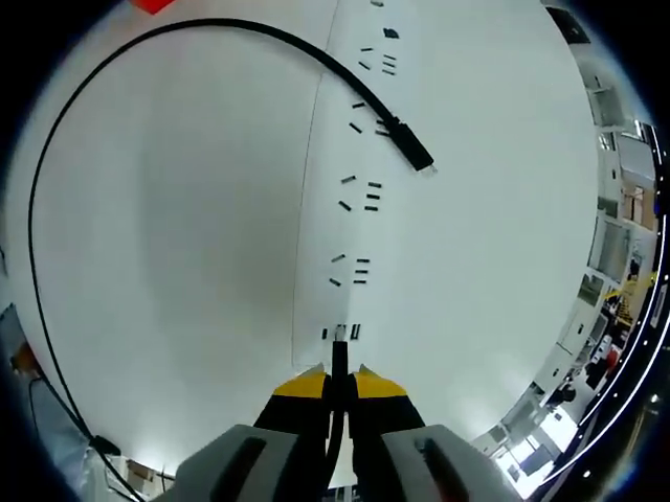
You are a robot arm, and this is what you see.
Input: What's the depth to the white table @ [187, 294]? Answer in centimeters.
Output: 10.6 cm
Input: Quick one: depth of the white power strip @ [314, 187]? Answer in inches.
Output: 4.1 in
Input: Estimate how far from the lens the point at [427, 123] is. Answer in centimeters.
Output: 10.3 cm
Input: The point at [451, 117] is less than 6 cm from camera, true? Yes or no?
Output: no
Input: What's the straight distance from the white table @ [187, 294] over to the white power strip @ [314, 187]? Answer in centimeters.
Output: 9.3 cm
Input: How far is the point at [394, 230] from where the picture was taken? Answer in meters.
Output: 0.120 m
